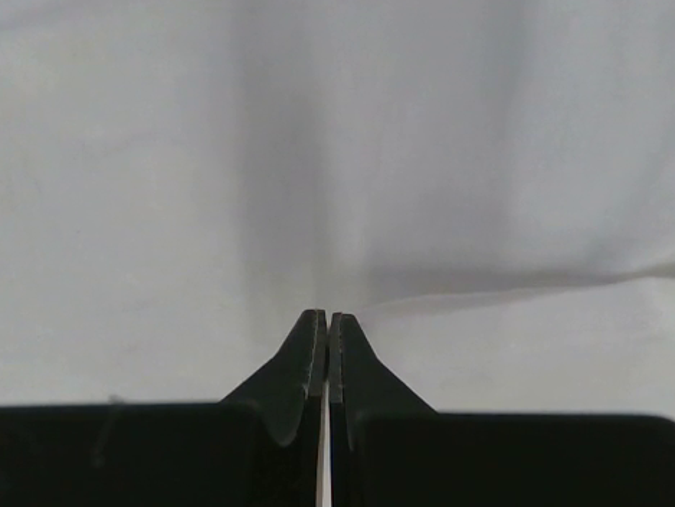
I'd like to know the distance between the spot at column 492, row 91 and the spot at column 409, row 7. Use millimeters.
34mm.

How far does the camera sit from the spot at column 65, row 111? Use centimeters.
16.9cm.

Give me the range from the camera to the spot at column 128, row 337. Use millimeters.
190mm.

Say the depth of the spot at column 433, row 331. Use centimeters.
18.6cm.

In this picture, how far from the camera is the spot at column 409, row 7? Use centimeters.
15.8cm.

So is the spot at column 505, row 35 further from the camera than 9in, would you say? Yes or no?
No.

